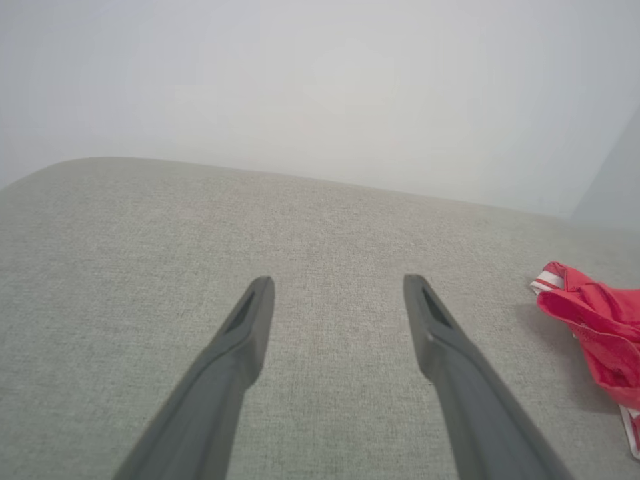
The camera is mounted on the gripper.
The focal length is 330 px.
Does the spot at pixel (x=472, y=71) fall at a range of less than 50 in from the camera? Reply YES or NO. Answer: YES.
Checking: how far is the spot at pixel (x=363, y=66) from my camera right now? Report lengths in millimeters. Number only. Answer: 575
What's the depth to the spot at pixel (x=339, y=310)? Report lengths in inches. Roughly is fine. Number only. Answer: 10
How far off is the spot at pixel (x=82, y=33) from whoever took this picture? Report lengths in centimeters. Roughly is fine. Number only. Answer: 56
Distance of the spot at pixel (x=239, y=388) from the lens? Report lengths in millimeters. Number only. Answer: 76
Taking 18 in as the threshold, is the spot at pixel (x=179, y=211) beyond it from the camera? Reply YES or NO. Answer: NO.
